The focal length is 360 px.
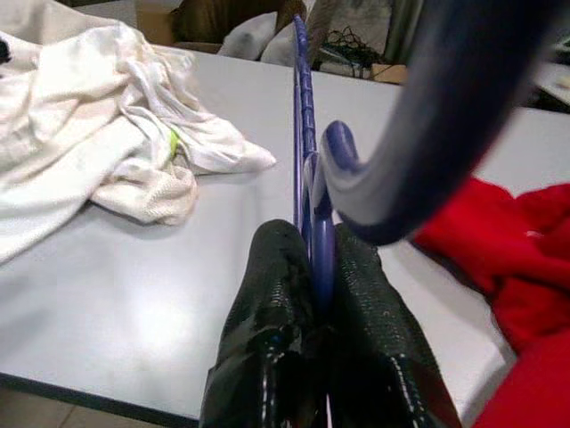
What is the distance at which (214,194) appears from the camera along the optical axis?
34.1 cm

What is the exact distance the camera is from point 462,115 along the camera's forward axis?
59 millimetres

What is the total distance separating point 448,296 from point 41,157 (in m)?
0.33

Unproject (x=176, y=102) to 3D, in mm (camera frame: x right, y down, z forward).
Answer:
(-110, -110, 364)

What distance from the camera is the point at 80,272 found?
0.25m

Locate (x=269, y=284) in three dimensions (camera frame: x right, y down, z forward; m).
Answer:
(-0.003, 0.013, 0.065)

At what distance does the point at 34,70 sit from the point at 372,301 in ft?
1.31

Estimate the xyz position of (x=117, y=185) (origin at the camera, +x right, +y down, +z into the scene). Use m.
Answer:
(-0.137, -0.020, 0.293)

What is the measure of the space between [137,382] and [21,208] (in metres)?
0.16

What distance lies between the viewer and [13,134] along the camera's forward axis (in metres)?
0.27

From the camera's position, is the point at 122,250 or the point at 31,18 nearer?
the point at 122,250

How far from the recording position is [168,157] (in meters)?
0.33

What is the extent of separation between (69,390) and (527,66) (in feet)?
0.77

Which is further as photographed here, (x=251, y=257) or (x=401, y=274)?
(x=401, y=274)

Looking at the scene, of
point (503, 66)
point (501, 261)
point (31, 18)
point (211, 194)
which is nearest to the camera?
point (503, 66)

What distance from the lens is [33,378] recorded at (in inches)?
7.59

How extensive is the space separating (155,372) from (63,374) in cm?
4.8

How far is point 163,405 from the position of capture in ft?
0.62

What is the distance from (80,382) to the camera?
0.19 m

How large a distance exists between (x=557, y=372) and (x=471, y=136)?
0.21m

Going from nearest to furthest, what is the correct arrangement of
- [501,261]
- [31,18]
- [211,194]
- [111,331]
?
[111,331] < [501,261] < [211,194] < [31,18]

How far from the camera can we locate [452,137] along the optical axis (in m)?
0.06

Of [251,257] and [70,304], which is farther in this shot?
[70,304]
